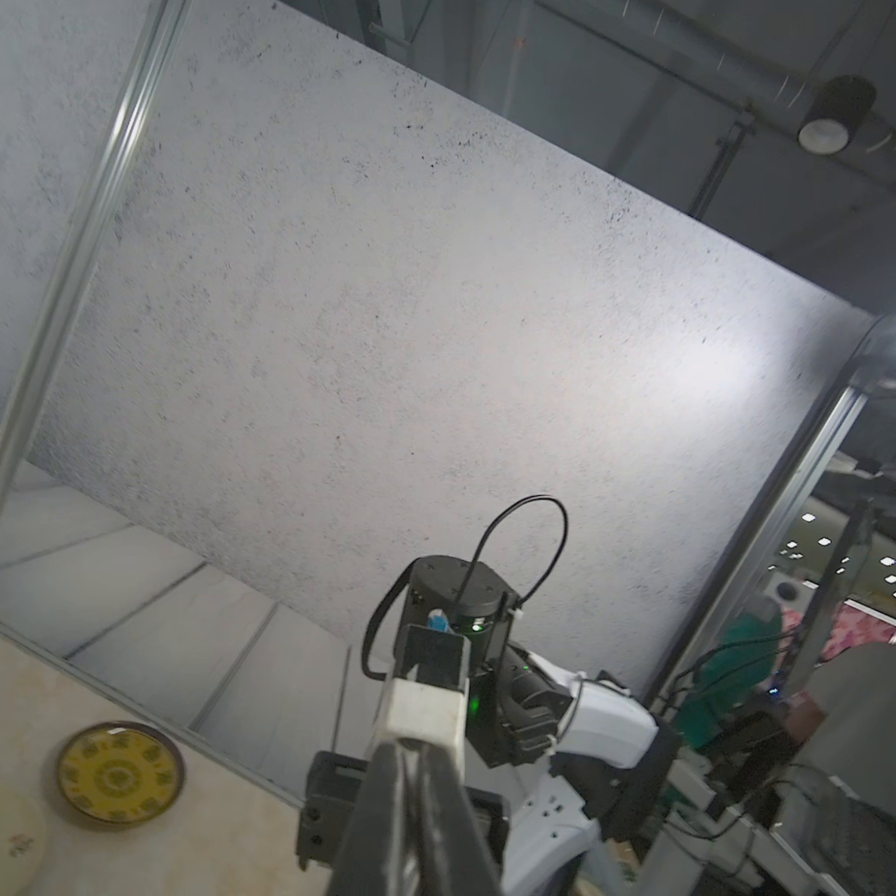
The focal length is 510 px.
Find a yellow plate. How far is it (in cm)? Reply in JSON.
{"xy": [118, 768], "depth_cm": 62.8}
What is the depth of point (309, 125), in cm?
70.3
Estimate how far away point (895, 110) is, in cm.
202.1
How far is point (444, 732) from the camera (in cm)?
18.9
